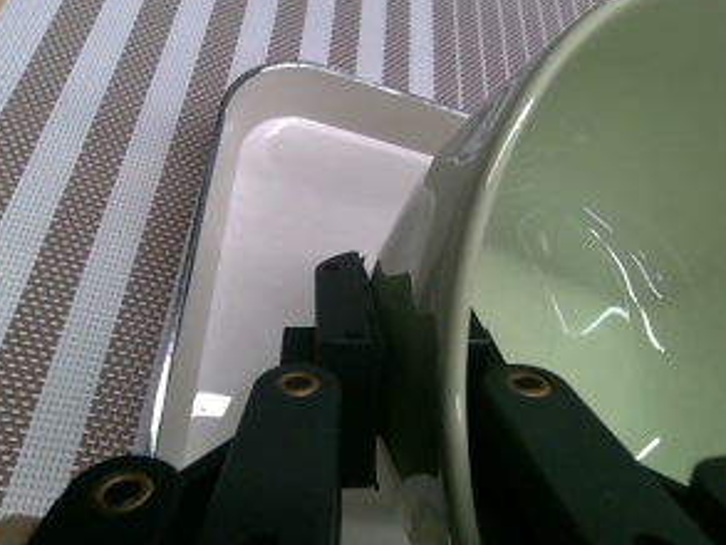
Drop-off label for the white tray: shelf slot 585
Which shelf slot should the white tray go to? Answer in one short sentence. The white tray should go to shelf slot 585.
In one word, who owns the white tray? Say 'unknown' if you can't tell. Unknown
depth from camera for the tray at (303, 196)
(Unit: cm) Digits only. 16.8
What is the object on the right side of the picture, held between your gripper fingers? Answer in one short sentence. It is a shiny light green bowl.
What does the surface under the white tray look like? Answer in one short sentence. It is a woven surface with brown and white stripes.
